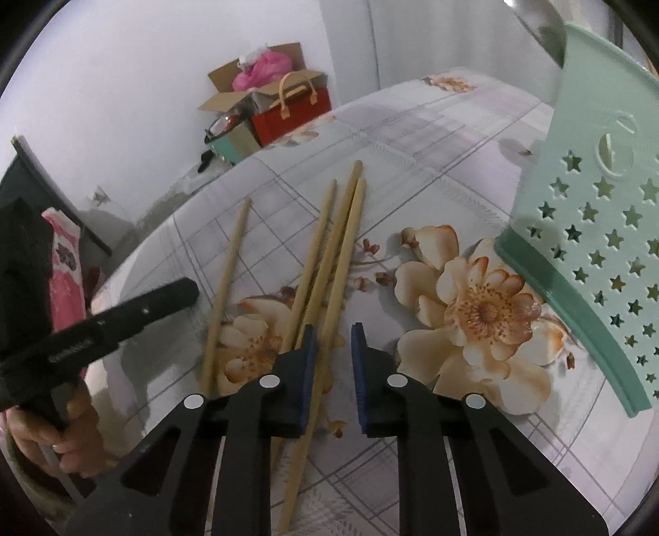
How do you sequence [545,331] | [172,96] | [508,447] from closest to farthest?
[508,447], [545,331], [172,96]

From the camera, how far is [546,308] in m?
0.106

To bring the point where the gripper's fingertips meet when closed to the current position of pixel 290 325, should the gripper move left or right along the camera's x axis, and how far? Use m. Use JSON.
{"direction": "left", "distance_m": 0.030}

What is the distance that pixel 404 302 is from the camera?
12.7 cm

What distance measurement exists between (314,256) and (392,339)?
2.97 inches

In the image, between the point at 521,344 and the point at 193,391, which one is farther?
the point at 193,391

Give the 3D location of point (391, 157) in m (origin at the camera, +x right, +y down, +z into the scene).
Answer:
(0.048, -0.105, 0.216)

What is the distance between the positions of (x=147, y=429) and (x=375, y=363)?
0.185 m

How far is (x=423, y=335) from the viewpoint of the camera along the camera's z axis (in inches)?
4.56

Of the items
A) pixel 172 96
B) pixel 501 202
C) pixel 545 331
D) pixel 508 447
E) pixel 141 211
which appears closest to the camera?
pixel 508 447

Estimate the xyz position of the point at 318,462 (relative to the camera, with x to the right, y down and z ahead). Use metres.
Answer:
(-0.011, 0.101, 0.106)

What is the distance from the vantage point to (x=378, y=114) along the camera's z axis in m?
0.263

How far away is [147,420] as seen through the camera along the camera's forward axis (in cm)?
12.8

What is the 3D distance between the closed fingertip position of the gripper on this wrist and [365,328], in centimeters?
1.9

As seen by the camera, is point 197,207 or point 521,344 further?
point 197,207

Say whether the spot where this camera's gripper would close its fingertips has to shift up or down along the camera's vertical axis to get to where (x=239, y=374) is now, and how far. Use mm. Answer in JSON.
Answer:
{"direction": "down", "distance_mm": 29}

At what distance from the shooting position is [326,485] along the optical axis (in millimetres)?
97

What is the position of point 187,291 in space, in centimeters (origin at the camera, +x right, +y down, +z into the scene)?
(-10.4, 1.4, 15.2)

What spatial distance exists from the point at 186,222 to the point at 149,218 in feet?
3.764

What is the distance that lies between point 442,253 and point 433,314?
0.038 meters

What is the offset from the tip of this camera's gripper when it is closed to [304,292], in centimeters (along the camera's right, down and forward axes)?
(-2.3, -2.3, 3.1)

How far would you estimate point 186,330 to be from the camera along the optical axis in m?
0.162

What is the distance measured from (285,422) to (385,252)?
0.414ft

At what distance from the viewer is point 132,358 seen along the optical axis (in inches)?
6.12

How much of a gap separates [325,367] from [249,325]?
0.195ft

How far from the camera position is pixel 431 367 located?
0.108 meters
